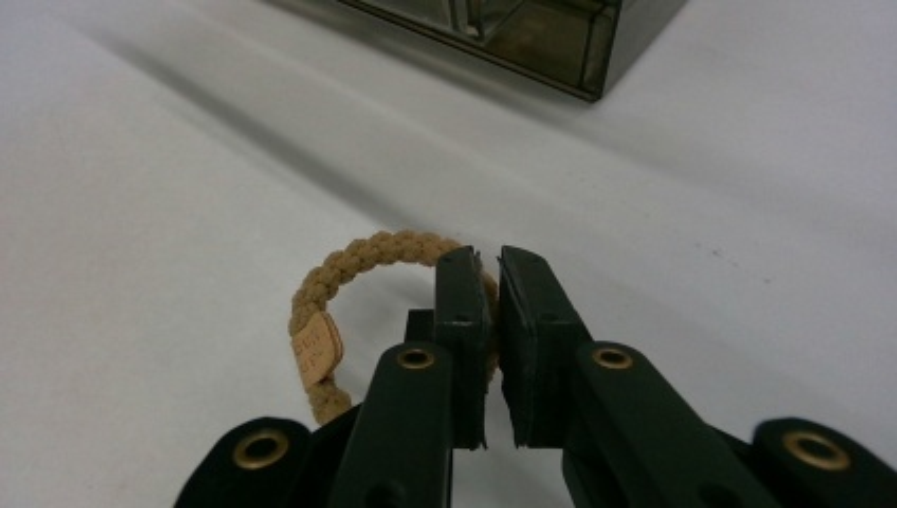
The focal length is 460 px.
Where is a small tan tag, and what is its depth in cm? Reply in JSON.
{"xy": [316, 341], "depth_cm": 9.7}
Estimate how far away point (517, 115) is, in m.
0.18
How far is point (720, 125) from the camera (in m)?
0.16
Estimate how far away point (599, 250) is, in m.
0.14
